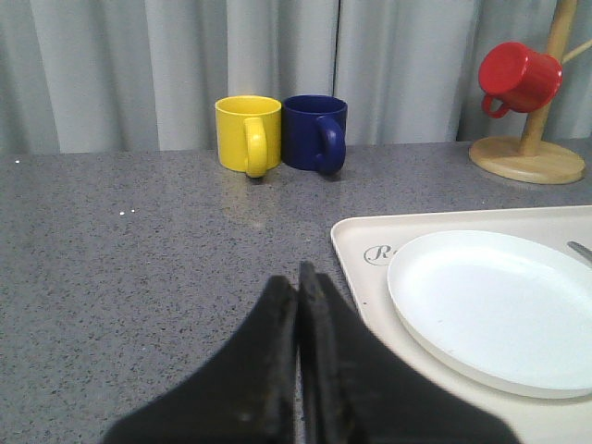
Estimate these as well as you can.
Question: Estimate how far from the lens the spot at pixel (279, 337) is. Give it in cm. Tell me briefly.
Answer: That's 8.6 cm.

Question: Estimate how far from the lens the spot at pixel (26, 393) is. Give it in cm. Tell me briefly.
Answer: That's 29.7 cm.

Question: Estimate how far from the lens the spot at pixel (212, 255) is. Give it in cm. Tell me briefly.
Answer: That's 43.6 cm.

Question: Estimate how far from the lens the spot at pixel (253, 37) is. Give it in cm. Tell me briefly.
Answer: That's 61.3 cm.

